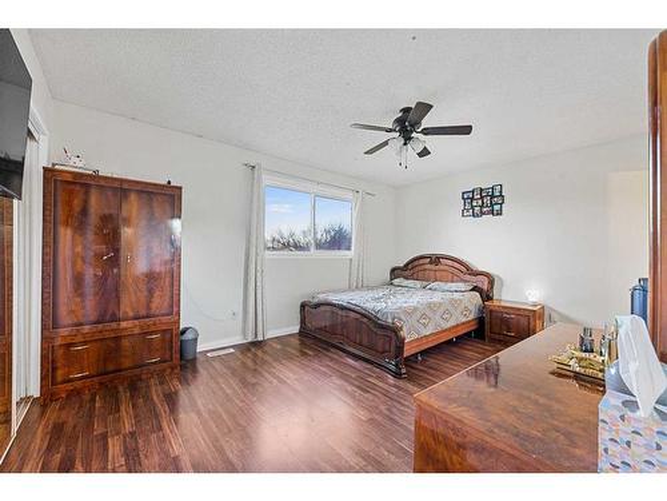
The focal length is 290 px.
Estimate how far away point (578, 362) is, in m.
1.277
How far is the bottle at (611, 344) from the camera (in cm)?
129.9
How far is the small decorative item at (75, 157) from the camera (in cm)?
258.7
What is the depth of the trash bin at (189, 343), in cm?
319.3
